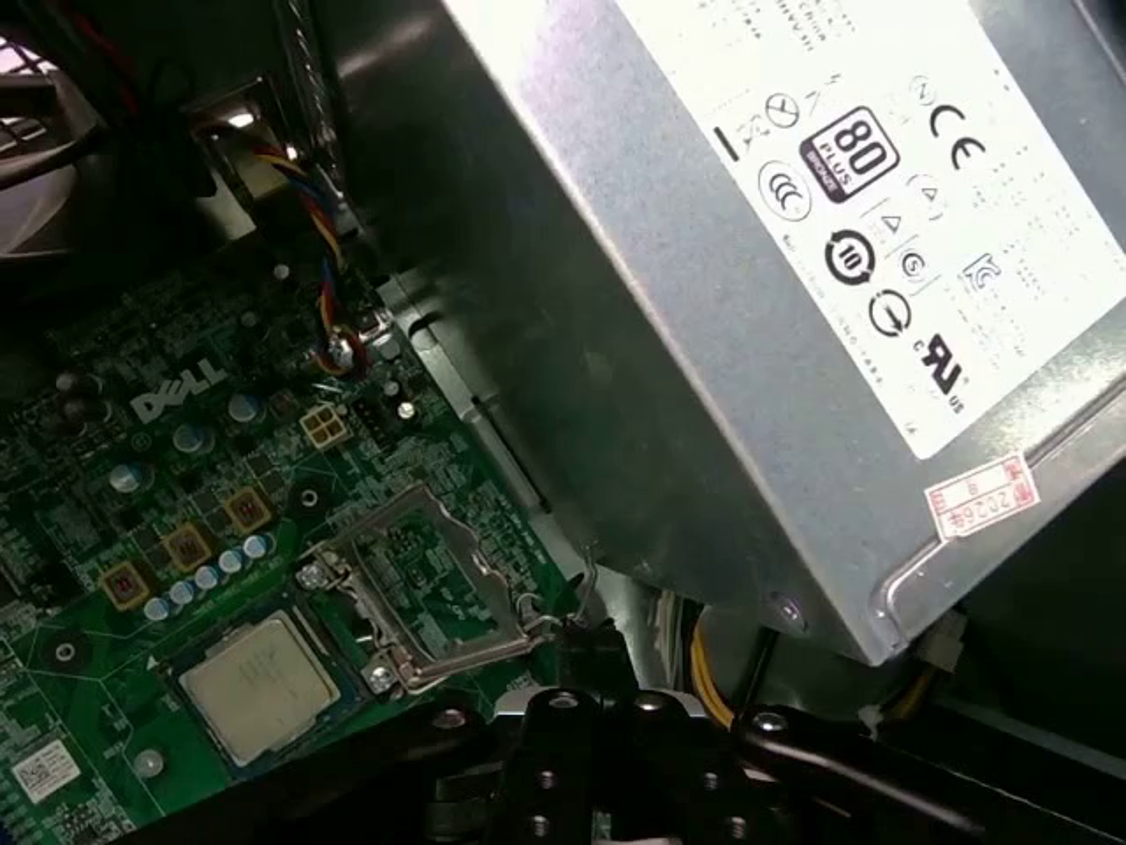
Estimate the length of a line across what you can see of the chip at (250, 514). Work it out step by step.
True size ~ 1.2 cm
Edges: (236, 492), (258, 527)
Apparent size = sqrt((258 - 236)**2 + (527 - 492)**2) = 41 px
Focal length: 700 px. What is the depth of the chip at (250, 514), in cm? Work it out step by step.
Depth = focal length * true size / apparent size = 700 * 1.2 / 41 = 20.5 cm
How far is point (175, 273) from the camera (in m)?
0.202
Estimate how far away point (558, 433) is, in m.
0.155
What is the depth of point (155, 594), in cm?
19.3
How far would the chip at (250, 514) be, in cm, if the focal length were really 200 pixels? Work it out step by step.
Depth = focal length * true size / apparent size = 200 * 1.2 / 41 = 5.9 cm
